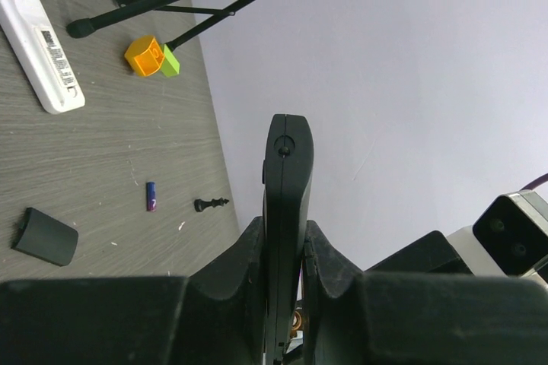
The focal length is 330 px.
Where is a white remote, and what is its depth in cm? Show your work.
Position in the image: (20, 14)
Opposite edges: (19, 61), (58, 41)
Apparent span = sqrt((58 - 19)**2 + (61 - 41)**2) = 44 px
True span ~ 4.0 cm
Depth = focal length * true span / apparent span = 330 * 4.0 / 44 = 30.0 cm
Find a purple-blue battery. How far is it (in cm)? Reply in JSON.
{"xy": [150, 184], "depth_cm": 47.5}
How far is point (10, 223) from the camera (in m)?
0.272
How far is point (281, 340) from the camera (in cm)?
11.9
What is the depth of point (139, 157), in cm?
46.9
